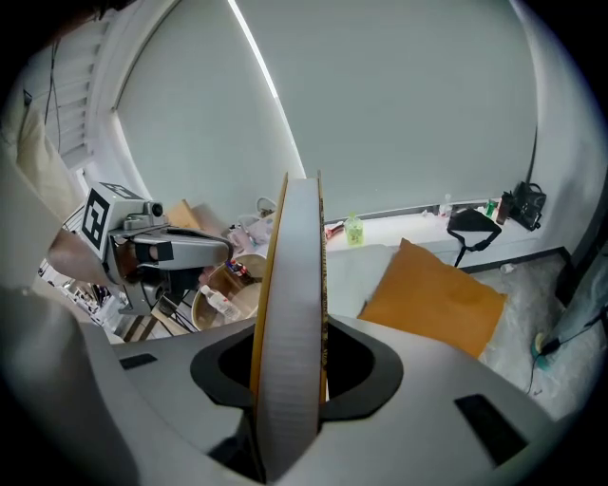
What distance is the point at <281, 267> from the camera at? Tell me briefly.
8.1 cm, roughly.
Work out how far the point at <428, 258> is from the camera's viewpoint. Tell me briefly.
About 43.4 cm.
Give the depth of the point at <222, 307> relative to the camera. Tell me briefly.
It's roughly 54.5 cm from the lens.
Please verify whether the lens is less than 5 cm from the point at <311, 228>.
no
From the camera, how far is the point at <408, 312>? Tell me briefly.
I'd estimate 40.4 cm.
